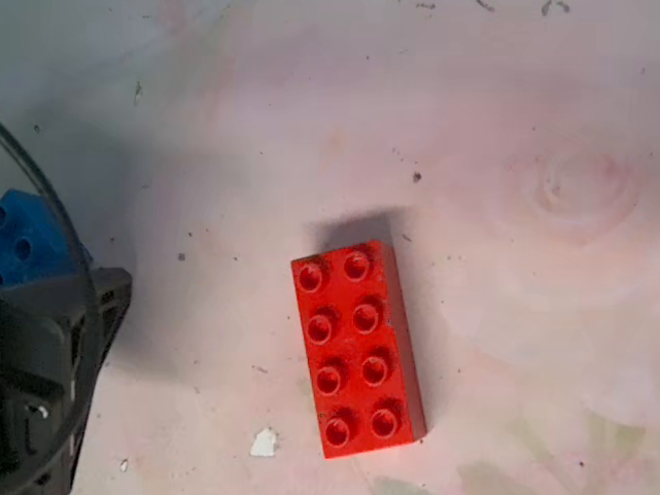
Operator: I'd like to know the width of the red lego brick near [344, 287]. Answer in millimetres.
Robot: 35
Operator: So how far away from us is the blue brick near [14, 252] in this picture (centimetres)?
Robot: 25.8
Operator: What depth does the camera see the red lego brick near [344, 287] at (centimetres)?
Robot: 23.2
